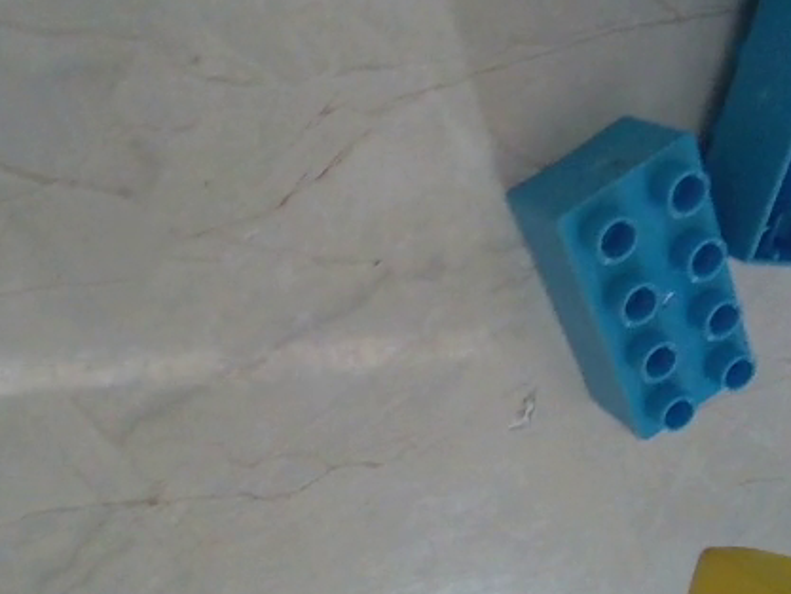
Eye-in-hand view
(1) Is the blue lego at pixel 615,219 thinner than 0.7 inches in width?
Solution: no
(2) If we moved the blue lego at pixel 615,219 instead of the camera, which way sideways would it need to go to be horizontally centred in the photo?
Solution: left
